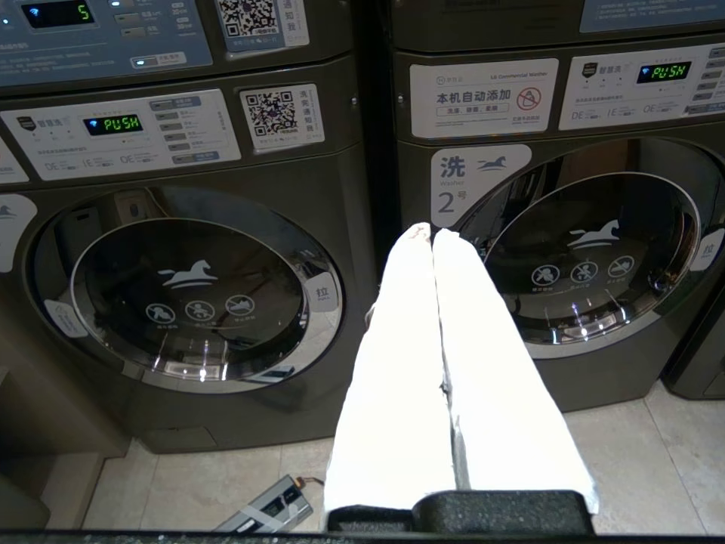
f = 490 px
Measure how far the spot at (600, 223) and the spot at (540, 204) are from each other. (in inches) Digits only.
5.3
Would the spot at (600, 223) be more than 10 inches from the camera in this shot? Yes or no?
Yes.
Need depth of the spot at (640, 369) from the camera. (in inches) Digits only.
46.5
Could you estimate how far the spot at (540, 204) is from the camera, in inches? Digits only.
31.7
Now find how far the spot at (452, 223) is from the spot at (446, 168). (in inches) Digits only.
3.9
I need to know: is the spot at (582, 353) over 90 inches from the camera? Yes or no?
No.
